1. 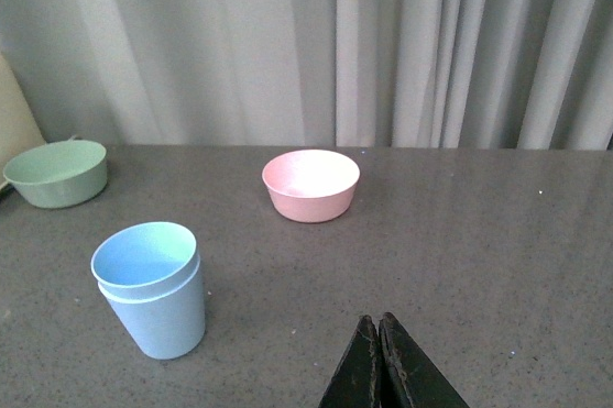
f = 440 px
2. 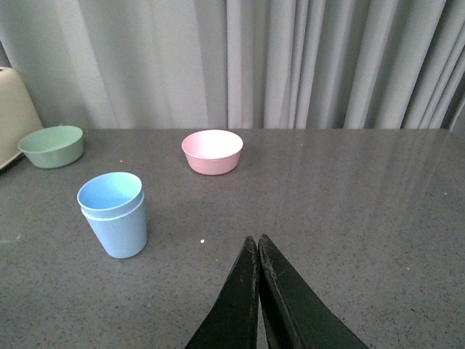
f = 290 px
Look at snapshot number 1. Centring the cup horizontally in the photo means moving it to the right.
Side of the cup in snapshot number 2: left.
